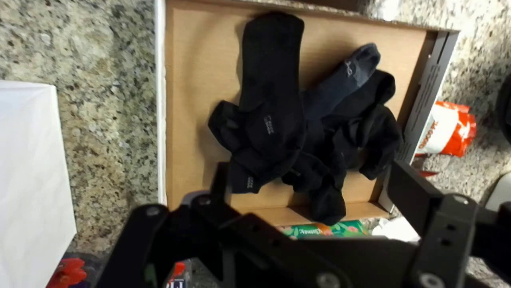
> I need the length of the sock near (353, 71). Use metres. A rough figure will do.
0.13 metres.
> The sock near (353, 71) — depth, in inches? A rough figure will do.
16 inches.
